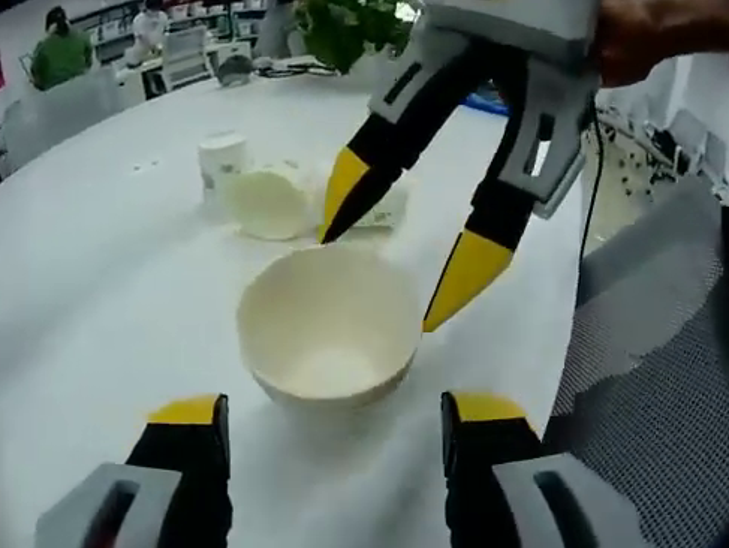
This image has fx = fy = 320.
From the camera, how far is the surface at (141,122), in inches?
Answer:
~23.7 inches
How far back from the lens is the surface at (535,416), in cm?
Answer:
~19.1 centimeters
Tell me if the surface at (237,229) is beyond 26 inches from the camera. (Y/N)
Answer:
N
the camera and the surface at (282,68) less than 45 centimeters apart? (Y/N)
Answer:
N
